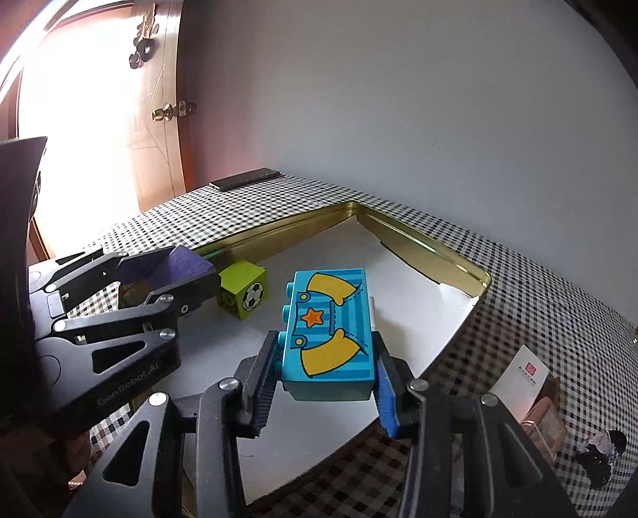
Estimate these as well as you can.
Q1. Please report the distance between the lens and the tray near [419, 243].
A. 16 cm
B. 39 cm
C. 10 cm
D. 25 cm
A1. D. 25 cm

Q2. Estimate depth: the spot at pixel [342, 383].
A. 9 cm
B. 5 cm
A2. A. 9 cm

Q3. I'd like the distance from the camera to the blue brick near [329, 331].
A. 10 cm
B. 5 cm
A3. A. 10 cm

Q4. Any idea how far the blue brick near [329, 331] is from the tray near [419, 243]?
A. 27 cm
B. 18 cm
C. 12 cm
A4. B. 18 cm

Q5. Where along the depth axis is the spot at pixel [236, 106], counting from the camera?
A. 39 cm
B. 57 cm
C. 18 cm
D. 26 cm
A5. B. 57 cm

